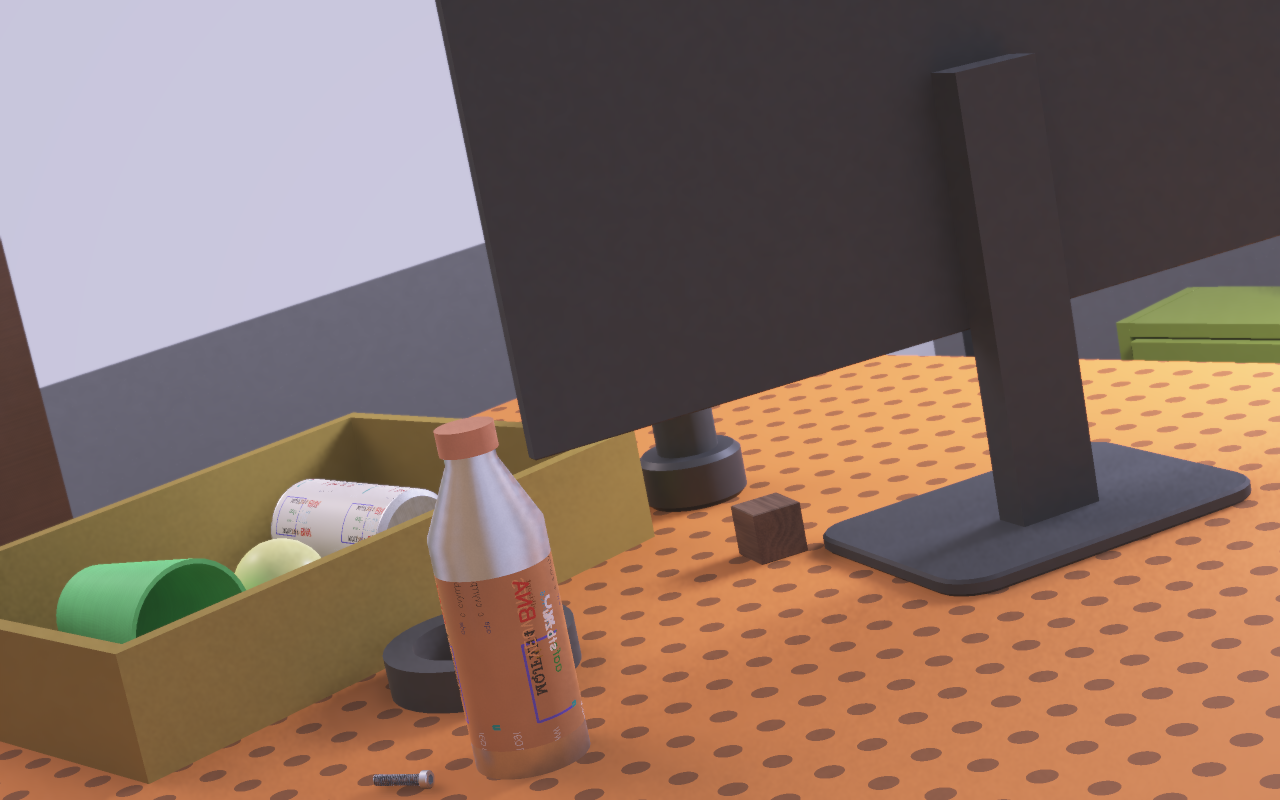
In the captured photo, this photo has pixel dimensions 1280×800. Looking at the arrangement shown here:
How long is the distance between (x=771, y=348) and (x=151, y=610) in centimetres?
43.2

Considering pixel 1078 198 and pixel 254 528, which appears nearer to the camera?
pixel 1078 198

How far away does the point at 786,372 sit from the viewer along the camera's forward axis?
1213mm

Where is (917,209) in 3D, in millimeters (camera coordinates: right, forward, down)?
(160, 1236, -110)

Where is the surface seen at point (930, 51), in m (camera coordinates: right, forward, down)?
(0.166, 1.227, -0.199)

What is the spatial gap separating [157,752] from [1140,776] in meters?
0.526

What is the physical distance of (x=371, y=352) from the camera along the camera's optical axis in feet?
18.520

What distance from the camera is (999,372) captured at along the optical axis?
1245 mm

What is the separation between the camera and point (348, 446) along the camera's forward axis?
1601 mm

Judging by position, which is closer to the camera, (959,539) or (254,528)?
(959,539)

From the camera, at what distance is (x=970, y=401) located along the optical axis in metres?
1.606

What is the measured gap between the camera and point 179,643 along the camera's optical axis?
116.4cm

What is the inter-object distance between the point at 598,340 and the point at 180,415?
14.078 ft

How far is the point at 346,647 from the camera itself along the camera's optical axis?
124.4cm

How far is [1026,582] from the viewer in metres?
1.203

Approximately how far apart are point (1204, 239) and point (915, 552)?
0.276 metres
